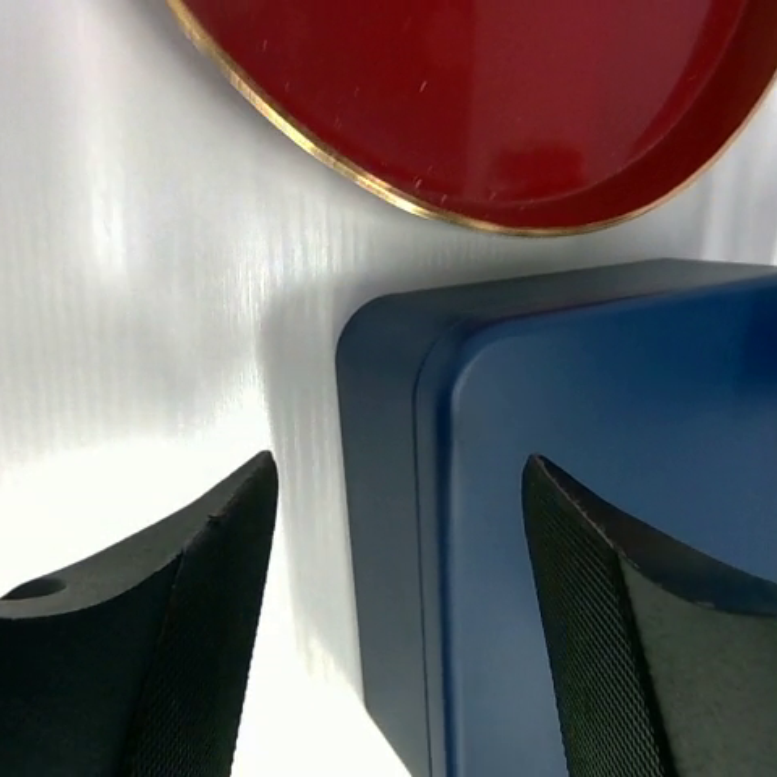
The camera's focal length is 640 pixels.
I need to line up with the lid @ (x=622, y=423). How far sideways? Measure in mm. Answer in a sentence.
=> The left-right offset of the lid @ (x=622, y=423) with respect to the end effector is 66 millimetres right.
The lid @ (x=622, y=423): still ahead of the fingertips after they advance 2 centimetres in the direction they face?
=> yes
